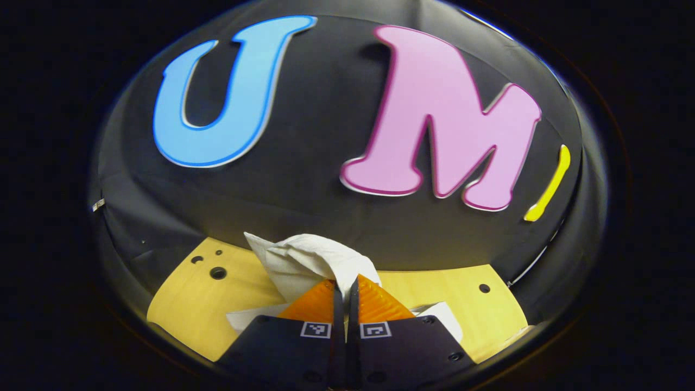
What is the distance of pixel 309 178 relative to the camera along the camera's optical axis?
238 mm

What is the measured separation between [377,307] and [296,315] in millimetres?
47

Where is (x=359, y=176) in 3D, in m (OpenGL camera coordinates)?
(0.016, 0.034, -0.231)

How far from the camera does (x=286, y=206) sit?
0.28 meters

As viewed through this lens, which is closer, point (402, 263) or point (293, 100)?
point (293, 100)

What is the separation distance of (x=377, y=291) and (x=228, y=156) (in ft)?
0.88

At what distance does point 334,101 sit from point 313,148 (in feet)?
0.24

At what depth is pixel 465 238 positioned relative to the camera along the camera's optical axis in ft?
1.07

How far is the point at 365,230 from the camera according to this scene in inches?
12.14

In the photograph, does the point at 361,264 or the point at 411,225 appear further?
the point at 411,225

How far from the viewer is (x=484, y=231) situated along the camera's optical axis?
0.31 m

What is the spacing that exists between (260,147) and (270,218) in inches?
6.10

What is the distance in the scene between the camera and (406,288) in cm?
41.4

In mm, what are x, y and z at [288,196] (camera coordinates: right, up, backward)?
(-93, 4, -260)

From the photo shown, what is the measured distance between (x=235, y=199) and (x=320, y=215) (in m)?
0.16

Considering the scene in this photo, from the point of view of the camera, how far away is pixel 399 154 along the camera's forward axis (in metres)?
0.21

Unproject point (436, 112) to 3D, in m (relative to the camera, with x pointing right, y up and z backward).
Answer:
(0.111, 0.123, -0.172)

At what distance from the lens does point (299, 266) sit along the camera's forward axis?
14.7 centimetres

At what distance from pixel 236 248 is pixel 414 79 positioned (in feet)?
2.07

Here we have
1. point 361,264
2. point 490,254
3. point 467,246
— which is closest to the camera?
point 361,264

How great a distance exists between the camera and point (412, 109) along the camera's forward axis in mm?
174

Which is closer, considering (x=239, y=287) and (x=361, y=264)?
(x=361, y=264)

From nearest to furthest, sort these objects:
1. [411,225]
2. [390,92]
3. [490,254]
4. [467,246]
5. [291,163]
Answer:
[390,92]
[291,163]
[411,225]
[467,246]
[490,254]
